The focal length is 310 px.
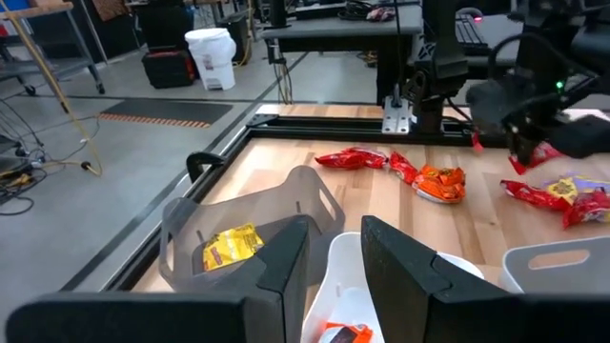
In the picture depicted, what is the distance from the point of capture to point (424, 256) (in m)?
0.073

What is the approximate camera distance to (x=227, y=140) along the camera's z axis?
2.595 meters

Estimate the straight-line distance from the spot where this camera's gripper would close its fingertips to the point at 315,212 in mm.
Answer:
333

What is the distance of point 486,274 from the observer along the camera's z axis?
0.350m

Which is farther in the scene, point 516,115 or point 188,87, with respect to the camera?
point 188,87

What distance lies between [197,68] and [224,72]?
312mm

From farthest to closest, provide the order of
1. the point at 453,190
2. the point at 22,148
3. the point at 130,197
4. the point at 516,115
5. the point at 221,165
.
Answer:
the point at 22,148 > the point at 130,197 > the point at 221,165 > the point at 453,190 > the point at 516,115

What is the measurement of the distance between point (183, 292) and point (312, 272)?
0.445ft

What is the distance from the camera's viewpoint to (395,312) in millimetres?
76

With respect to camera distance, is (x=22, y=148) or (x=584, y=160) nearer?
(x=584, y=160)

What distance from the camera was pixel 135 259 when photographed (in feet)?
1.304

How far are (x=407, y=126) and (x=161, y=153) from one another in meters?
2.337

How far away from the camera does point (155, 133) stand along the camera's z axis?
280.9cm

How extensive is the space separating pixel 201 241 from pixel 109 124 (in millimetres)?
3296

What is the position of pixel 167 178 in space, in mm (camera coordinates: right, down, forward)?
(-1003, 31, 2199)

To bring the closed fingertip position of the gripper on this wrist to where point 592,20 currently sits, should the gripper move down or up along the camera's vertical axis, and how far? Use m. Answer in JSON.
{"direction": "up", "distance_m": 0.171}

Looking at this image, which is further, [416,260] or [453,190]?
[453,190]

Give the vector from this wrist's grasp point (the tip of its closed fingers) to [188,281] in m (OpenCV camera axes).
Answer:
(-0.123, 0.083, 0.182)

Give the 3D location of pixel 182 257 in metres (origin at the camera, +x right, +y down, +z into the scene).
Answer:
(-0.162, 0.108, 0.398)

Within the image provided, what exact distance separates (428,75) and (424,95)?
0.035 metres

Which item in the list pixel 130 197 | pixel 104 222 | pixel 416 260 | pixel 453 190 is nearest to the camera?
pixel 416 260

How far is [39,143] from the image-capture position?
2.757 meters

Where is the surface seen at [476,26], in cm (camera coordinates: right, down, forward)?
(56.8, -50.0, 103.2)

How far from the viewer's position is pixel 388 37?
831 mm

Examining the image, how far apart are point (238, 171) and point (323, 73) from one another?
11.059ft

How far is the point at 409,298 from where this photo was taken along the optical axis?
0.068 meters

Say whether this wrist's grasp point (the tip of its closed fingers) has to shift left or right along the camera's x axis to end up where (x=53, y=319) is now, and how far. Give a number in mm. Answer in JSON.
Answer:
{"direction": "left", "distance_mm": 40}
